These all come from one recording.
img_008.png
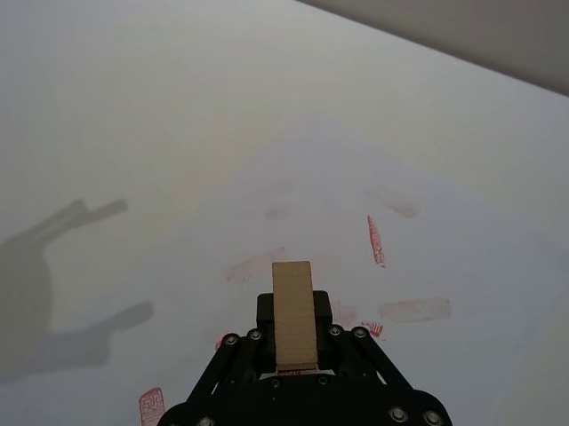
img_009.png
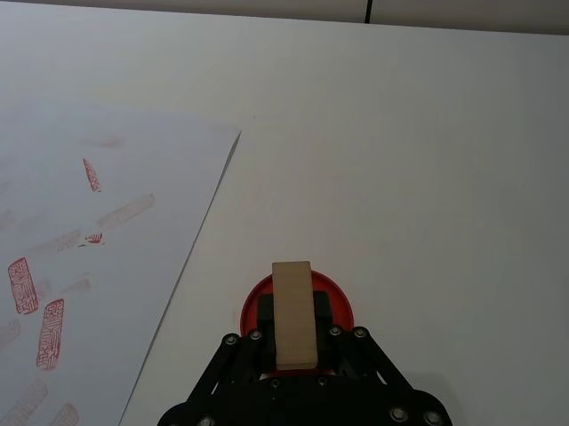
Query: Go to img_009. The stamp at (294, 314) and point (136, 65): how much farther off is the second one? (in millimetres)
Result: Roughly 177 mm farther from the camera.
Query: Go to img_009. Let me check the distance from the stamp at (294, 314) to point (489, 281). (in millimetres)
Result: Estimated: 140 mm.
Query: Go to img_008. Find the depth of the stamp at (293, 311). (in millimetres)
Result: I'd say 156 mm.
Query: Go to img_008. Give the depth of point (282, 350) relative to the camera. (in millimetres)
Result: 150 mm, roughly.
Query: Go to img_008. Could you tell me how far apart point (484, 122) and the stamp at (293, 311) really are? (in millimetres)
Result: Around 236 mm.
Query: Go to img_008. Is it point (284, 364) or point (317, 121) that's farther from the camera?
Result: Point (317, 121).
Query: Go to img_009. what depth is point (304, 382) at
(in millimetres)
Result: It's about 114 mm away.
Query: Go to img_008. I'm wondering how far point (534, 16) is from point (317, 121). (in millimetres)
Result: That's roughly 187 mm.
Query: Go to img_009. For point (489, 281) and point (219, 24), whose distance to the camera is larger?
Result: Farther: point (219, 24)
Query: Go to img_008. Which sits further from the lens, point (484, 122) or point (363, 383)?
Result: It would be point (484, 122).
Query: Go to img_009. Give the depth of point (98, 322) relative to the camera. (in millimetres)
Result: About 216 mm from the camera.
